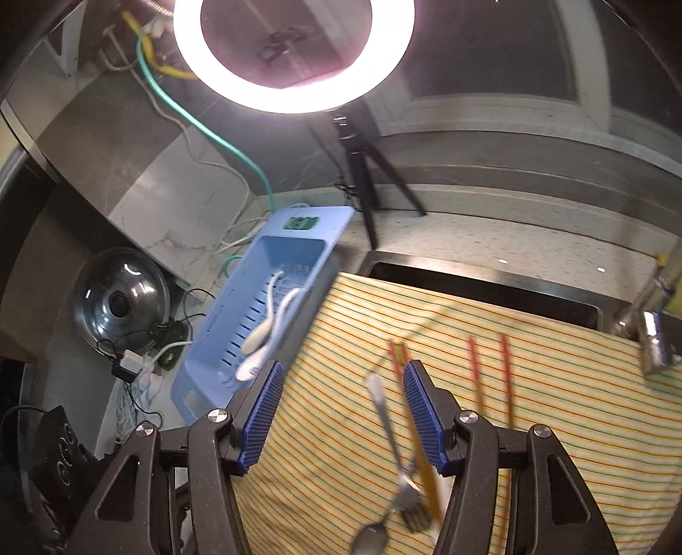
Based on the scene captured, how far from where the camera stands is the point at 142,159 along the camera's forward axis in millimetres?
393

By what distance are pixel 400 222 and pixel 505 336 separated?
0.269 metres

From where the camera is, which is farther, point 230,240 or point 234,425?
point 230,240

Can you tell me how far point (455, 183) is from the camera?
34.3 centimetres

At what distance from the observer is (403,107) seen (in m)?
0.377

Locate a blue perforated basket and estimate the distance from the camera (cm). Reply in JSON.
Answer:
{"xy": [204, 384], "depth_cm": 34.0}

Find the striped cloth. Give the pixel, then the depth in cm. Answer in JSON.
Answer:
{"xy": [554, 405], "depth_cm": 16.6}

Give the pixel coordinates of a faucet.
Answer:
[652, 333]

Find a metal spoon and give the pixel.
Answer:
(371, 538)

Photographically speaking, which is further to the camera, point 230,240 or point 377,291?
point 230,240

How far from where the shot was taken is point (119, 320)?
1.694ft

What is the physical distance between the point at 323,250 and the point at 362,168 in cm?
12.9

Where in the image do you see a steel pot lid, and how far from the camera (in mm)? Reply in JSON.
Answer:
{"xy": [121, 303], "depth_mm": 505}

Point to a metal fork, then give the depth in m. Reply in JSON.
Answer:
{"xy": [408, 503], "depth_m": 0.182}

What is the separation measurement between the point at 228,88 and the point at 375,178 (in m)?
0.279

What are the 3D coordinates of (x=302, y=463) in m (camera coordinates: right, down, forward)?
(-0.045, 0.188, 0.251)

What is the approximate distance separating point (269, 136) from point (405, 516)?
0.609 m

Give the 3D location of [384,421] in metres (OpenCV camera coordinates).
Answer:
(0.042, 0.125, 0.241)

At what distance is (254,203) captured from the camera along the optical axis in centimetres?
65.7

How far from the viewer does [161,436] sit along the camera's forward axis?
0.210ft

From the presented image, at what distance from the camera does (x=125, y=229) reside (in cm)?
41.2

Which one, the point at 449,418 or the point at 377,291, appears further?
the point at 377,291

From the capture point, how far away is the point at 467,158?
1.032ft
